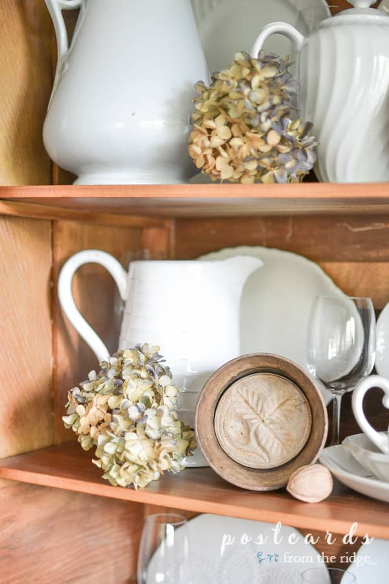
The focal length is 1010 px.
Operator: Estimate how far the white ceramic vessel located at (171, 314) lies from the white plate located at (279, 302) in the physical scene. No need to be exact. Say it as you would aloud.
Robot: Fourteen centimetres
Operator: Out of the white plate located at (279, 302) and the dried hydrangea blossom located at (131, 418), which one is the farther away?
Robot: The white plate
Operator: Depth to the spot at pixel (225, 464), please. No need to be exact. Say it as you would aloud.
Robot: Eighty-nine centimetres
Operator: In this picture, how far from the camera is the white ceramic vessel located at (171, 314)? No need to be exact. Say it as you would aloud.
Robot: Ninety-six centimetres
Operator: How far away from the viewer does the spot at pixel (97, 193) sit? No need to be exact. Say it as you would aloud.
Robot: Eighty-eight centimetres
Operator: How far from the camera would you say the spot at pixel (305, 21) is? No need to be exact. Say it as you would aloud.
Robot: Ninety-eight centimetres
